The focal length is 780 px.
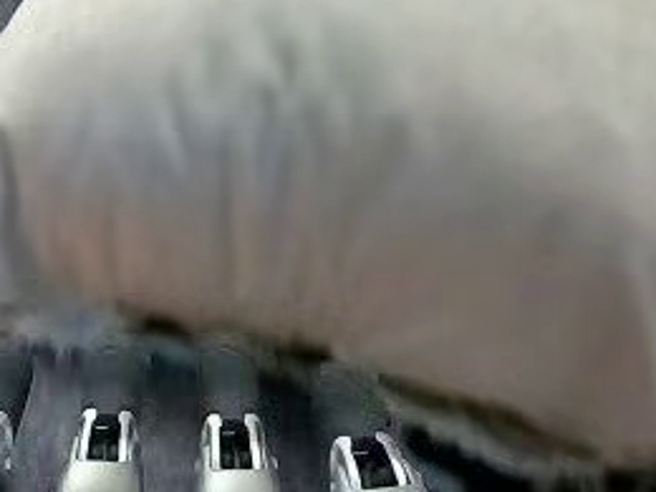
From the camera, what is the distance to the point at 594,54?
32.0 centimetres

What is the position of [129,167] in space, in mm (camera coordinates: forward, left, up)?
(326, 84, 33)

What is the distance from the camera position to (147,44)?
325 mm

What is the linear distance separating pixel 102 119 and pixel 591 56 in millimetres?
190

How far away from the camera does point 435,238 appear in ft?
1.062

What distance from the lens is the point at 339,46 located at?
321mm

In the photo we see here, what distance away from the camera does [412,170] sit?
1.040 feet

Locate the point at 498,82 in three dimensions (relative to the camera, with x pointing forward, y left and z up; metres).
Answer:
(0.314, -0.061, 0.062)

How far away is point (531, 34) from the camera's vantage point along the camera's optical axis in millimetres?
321

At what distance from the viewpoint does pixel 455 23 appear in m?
0.322

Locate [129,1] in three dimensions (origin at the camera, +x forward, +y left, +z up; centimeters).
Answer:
(33.5, 8.7, 10.9)

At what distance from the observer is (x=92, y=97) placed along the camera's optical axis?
1.064 ft

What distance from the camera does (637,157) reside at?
1.023 feet
